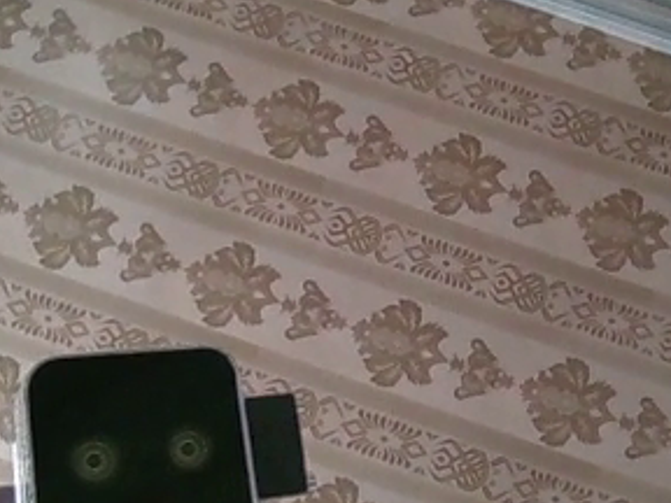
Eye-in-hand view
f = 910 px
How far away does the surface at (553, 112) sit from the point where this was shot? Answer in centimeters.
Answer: Around 72.3 centimeters.
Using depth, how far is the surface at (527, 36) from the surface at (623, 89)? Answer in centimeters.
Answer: Straight line: 8.9 centimeters.
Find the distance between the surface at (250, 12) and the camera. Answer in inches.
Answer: It's about 30.0 inches away.
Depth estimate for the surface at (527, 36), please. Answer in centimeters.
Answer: The depth is 73.9 centimeters.
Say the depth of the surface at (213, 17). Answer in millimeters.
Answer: I'd say 763 millimeters.
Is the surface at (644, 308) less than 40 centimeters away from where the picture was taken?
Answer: No.
